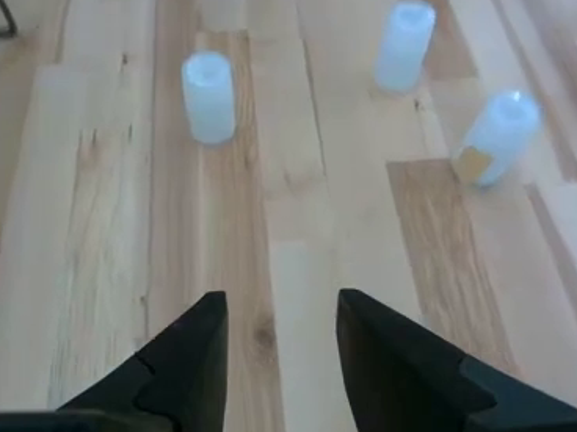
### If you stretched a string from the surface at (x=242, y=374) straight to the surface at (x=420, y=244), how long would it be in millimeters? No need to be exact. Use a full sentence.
The surface at (x=242, y=374) and the surface at (x=420, y=244) sit about 141 mm from each other.

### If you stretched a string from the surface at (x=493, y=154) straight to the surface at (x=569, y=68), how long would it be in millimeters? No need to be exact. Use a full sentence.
The surface at (x=493, y=154) and the surface at (x=569, y=68) sit about 158 mm from each other.

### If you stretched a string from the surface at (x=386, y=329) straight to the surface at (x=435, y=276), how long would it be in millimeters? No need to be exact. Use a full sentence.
The surface at (x=386, y=329) and the surface at (x=435, y=276) sit about 252 mm from each other.

